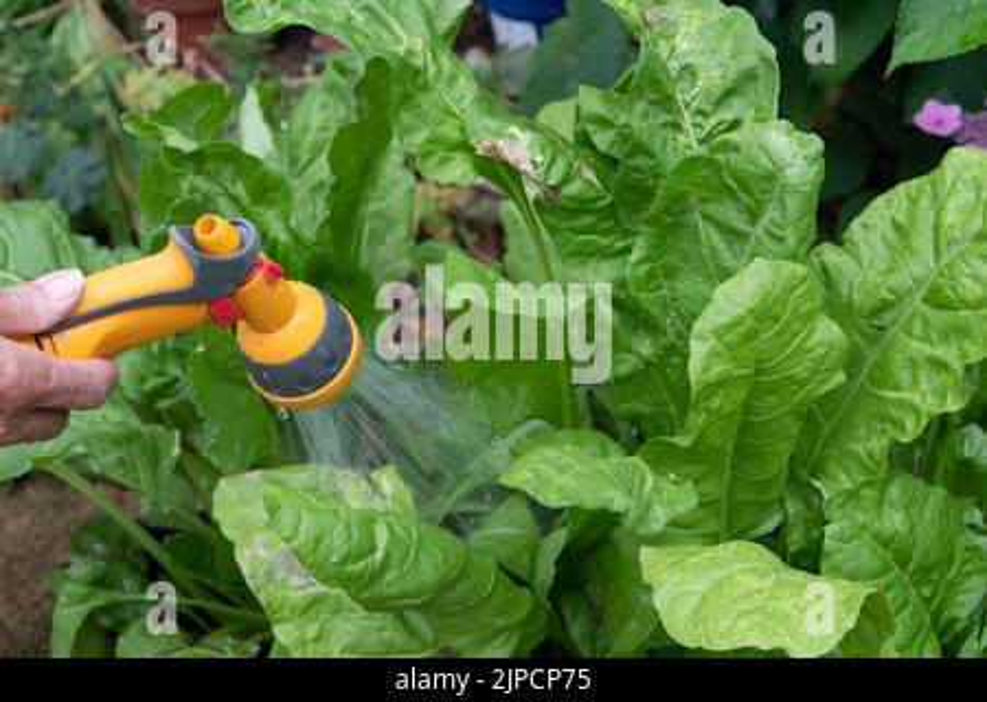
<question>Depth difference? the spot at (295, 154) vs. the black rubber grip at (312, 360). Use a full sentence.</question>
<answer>The front-to-back separation from the black rubber grip at (312, 360) back to the spot at (295, 154) is 0.3m.</answer>
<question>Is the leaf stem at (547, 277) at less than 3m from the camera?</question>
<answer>yes</answer>
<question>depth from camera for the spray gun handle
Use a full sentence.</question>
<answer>The range from the camera to the spray gun handle is 1.2m.</answer>
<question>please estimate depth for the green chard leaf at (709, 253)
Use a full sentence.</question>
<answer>The green chard leaf at (709, 253) lies at roughly 1.3m from the camera.</answer>
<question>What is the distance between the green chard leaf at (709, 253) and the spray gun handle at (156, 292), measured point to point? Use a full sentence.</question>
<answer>distance from the green chard leaf at (709, 253) to the spray gun handle at (156, 292) is roughly 0.3m</answer>
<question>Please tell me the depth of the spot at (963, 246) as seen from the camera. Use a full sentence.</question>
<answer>From where the picture was taken, the spot at (963, 246) is about 1.3m away.</answer>
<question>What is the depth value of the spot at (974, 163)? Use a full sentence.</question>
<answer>The distance between the lens and the spot at (974, 163) is 1.3m.</answer>
